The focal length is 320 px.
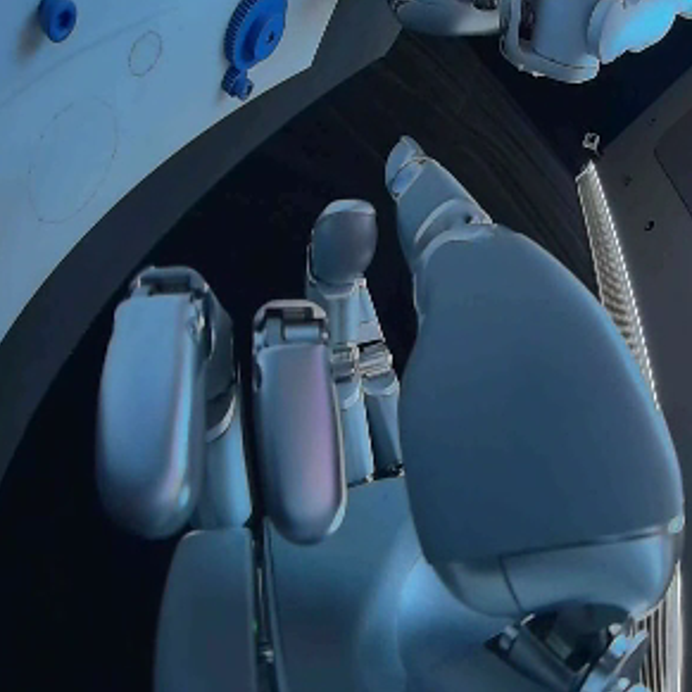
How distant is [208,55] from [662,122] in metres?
3.125

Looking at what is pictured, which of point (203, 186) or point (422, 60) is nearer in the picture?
point (203, 186)

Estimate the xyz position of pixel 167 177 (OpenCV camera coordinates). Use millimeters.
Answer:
(-165, -111, 253)

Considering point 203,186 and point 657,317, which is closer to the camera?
point 203,186

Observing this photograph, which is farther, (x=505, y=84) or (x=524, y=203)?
(x=505, y=84)

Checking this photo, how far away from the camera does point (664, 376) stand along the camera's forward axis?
3.535 ft

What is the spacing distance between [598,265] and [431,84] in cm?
158.9

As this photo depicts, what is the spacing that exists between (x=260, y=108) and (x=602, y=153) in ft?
10.395

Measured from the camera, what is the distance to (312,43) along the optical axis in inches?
12.32

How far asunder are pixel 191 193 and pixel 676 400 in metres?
1.878

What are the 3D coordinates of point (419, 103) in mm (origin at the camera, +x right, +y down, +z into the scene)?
(326, -952, 1349)

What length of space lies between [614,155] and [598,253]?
0.889 metres

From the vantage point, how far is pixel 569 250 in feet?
5.576

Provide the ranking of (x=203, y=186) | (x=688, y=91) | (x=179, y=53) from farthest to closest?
(x=688, y=91) → (x=203, y=186) → (x=179, y=53)

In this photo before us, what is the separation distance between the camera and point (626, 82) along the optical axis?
1.590m

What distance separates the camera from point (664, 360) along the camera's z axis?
109.9cm

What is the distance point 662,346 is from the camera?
1.134 metres

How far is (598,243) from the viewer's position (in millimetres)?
1847

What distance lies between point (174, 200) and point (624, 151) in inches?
123.64

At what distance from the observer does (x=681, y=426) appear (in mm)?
922

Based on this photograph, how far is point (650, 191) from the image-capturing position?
143.7 centimetres

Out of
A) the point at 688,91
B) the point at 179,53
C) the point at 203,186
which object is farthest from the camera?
the point at 688,91

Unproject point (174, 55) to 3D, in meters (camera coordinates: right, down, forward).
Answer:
(-0.119, -0.138, 0.159)
